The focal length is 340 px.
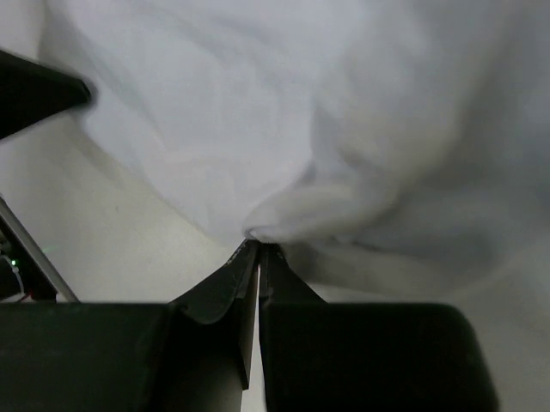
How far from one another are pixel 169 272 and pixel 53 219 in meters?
0.23

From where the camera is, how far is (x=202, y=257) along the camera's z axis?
23.2cm

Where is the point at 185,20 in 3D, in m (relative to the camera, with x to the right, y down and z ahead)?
(-0.046, -0.097, 0.170)

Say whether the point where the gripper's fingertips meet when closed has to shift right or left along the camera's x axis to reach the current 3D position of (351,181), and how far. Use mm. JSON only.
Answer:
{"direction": "right", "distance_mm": 36}

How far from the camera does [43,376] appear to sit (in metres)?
0.03

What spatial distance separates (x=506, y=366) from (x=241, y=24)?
179 millimetres

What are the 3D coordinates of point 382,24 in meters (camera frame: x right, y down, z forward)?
(0.036, -0.063, 0.112)

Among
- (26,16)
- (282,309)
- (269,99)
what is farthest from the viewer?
(26,16)

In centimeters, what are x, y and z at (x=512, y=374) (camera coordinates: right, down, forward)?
(9.3, 6.4, 13.0)

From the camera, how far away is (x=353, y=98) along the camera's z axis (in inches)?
4.89

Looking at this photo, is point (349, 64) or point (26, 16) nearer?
point (349, 64)

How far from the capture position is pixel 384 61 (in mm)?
115

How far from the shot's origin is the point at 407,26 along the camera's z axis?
0.11 metres

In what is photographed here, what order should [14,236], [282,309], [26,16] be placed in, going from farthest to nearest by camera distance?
[14,236], [26,16], [282,309]

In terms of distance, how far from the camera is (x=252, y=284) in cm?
11.5

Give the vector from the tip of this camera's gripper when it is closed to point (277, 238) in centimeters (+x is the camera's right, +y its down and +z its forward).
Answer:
(0.7, -0.4, 0.3)

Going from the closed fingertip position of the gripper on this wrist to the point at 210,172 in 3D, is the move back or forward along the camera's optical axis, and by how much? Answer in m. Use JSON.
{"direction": "forward", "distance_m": 0.039}

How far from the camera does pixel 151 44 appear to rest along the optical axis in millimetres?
191

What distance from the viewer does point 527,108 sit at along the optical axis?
9.8 centimetres

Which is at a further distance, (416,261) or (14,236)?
(14,236)

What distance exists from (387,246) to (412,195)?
2.6 cm

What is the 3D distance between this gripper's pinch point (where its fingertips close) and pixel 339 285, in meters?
0.04

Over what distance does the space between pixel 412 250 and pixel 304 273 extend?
5.6 centimetres

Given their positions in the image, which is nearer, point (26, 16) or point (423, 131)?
point (423, 131)

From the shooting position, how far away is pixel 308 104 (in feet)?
0.46

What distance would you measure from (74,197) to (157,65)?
21.4cm

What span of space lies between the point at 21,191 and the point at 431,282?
0.51m
